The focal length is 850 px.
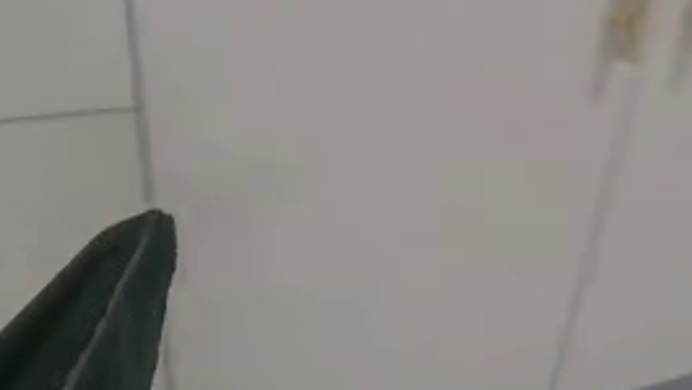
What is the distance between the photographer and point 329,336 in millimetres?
818

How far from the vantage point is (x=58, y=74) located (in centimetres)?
58.1

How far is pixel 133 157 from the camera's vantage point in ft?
2.081

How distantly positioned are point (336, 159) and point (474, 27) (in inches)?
5.97

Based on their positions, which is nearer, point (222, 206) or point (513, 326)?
point (222, 206)

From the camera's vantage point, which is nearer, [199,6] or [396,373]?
[199,6]

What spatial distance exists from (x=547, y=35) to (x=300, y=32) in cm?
21.5

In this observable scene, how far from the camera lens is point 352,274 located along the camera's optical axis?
781 millimetres

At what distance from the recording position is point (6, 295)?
2.162 feet

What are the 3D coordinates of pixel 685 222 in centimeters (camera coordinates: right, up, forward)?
(37.8, -3.0, 91.9)

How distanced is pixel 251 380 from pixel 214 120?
0.933 ft

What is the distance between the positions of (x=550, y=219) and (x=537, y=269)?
6.4cm

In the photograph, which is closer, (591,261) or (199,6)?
(199,6)

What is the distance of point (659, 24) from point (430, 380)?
43.5 cm

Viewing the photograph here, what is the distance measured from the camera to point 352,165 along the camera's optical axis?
710 millimetres

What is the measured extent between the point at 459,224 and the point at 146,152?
0.982ft

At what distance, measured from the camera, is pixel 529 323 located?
3.025 feet

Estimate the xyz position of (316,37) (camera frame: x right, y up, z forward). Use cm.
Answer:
(-1.9, 11.3, 63.3)

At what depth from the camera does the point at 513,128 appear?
2.468 ft

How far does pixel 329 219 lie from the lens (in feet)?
2.409

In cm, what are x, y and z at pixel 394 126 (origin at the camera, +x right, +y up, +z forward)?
(4.2, 5.6, 70.3)
